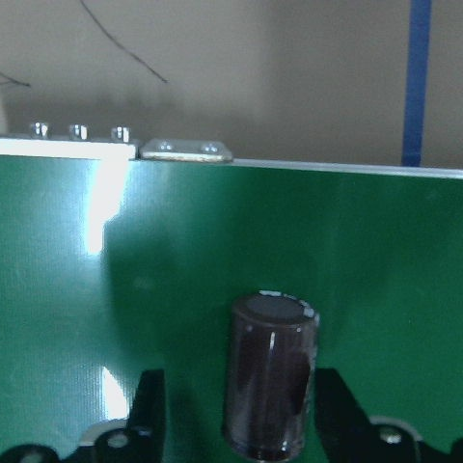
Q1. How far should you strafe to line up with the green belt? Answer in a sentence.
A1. The left/right displacement of the green belt relative to the tool tip is 80 millimetres to the left.

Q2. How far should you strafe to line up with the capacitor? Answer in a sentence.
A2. The left/right displacement of the capacitor relative to the tool tip is 9 millimetres to the right.

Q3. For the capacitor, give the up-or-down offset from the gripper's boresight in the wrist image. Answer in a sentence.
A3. The vertical component of the capacitor's offset from the gripper axis, in the wrist image, is 12 millimetres up.

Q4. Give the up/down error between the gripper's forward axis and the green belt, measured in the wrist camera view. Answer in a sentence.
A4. To bring the jaws onto the green belt vertically in the wrist view, the gripper should travel 43 millimetres up.

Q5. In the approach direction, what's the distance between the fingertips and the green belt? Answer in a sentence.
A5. For the fingertips to be even with the green belt, the arm must advance 7 millimetres.

